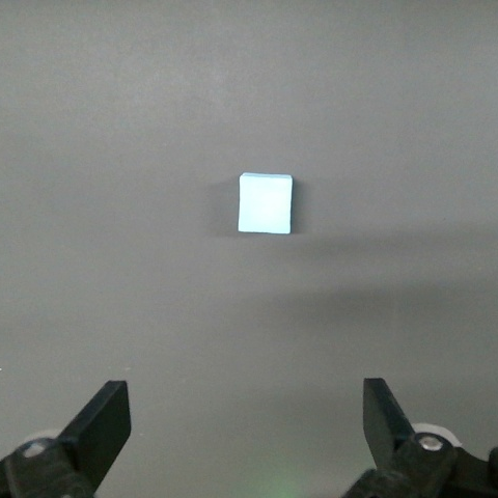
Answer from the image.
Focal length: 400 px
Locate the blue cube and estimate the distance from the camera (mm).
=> [266, 204], 448 millimetres
